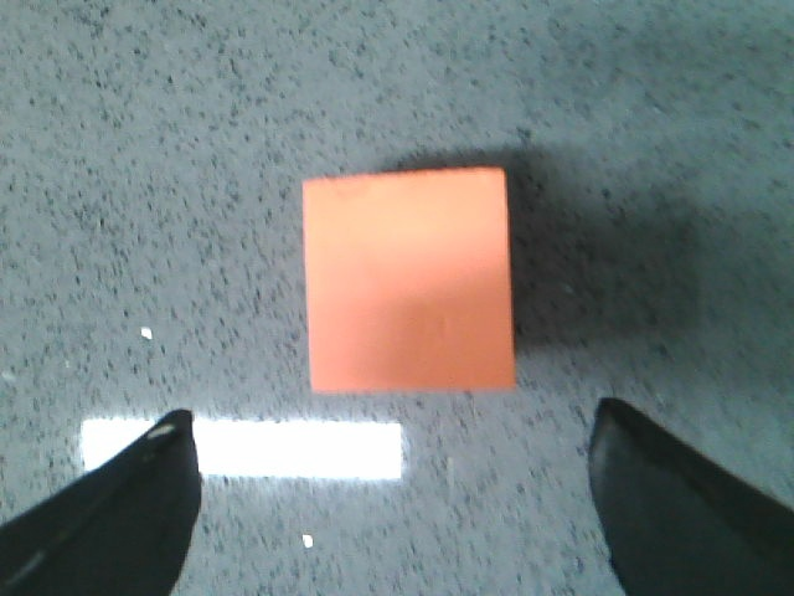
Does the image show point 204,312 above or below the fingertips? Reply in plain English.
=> Point 204,312 appears above the fingertips in the image.
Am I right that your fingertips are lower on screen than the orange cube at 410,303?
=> Yes.
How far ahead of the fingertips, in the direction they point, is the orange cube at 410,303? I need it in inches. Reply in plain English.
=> To be level with the orange cube at 410,303, the gripper must still advance 2.6 in.
